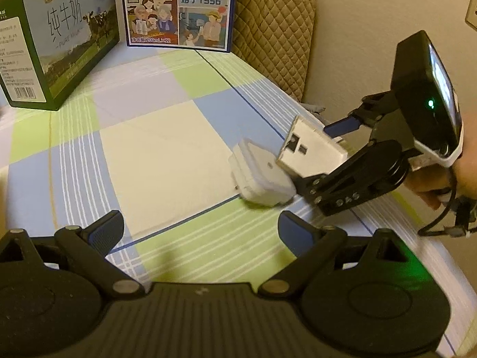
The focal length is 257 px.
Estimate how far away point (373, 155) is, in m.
0.179
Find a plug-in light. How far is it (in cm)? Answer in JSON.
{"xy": [261, 179], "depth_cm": 22.9}
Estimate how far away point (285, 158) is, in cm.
26.9
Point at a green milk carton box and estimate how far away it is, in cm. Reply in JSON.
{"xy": [46, 46], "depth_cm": 30.4}
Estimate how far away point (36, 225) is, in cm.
23.0
